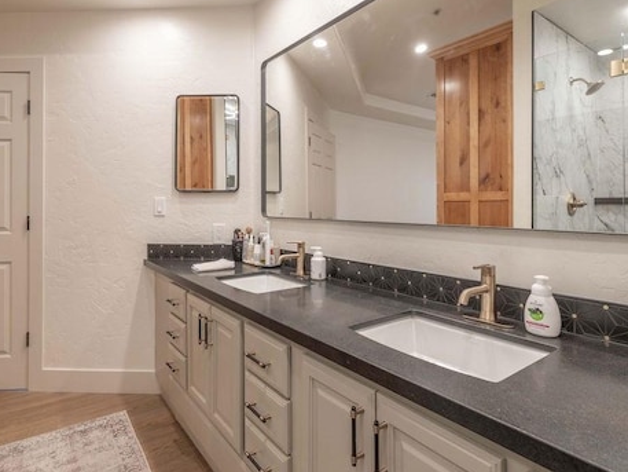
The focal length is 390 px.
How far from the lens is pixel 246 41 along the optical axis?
2.48 metres

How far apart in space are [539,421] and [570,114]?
0.83m

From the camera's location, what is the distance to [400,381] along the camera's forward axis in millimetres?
810

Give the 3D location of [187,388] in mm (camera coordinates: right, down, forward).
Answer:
(-625, 750, 1955)

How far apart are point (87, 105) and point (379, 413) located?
260 cm

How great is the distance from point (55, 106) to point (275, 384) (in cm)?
238

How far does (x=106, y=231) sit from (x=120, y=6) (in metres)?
1.46

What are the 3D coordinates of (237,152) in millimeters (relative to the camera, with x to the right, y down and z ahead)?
(-502, -550, 2509)

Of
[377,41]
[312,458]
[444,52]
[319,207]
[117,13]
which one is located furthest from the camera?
[117,13]

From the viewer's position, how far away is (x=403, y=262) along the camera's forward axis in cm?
158

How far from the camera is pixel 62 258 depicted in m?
2.55

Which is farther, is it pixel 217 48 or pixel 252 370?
pixel 217 48

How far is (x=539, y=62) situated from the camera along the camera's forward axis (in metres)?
1.11

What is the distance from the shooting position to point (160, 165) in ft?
8.31

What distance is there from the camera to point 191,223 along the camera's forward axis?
255cm

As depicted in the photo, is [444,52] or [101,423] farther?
[101,423]

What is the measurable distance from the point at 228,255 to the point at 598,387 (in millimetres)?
2060

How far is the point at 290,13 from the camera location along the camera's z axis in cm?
212

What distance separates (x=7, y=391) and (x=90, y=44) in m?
2.32

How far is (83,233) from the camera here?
2.54 metres

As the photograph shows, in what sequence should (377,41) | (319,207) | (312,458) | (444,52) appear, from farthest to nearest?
(319,207)
(377,41)
(444,52)
(312,458)

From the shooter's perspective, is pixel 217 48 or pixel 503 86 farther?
pixel 217 48

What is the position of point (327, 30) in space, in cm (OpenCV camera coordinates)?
(7, -100, 185)
